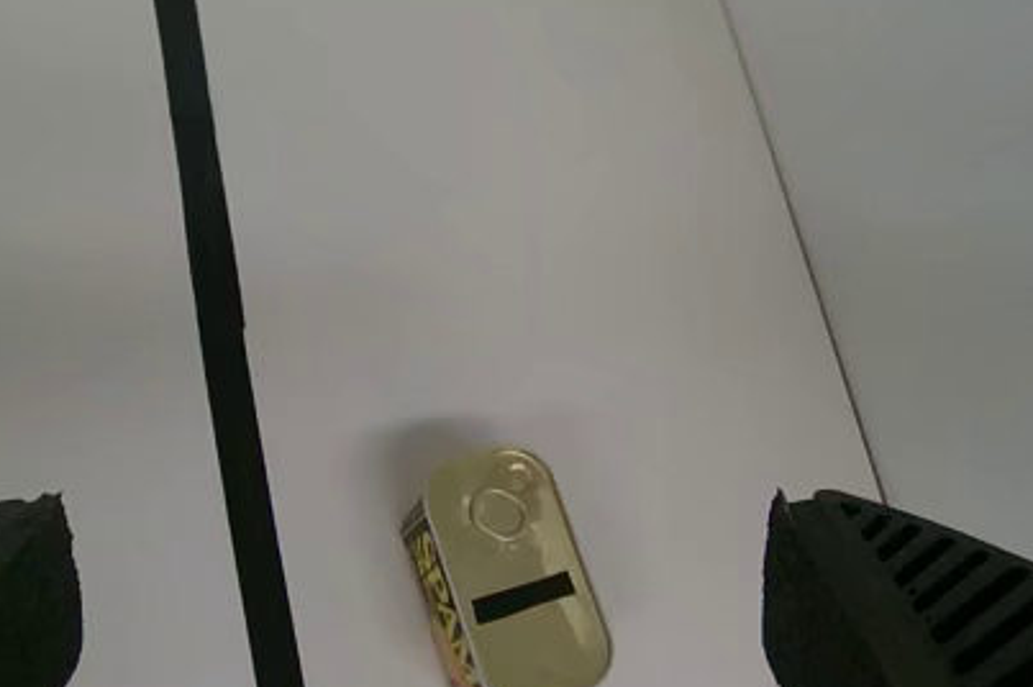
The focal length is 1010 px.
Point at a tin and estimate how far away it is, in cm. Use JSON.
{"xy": [503, 583], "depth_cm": 38.7}
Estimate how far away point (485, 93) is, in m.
0.514
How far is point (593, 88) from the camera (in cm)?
53.8
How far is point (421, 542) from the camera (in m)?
0.402
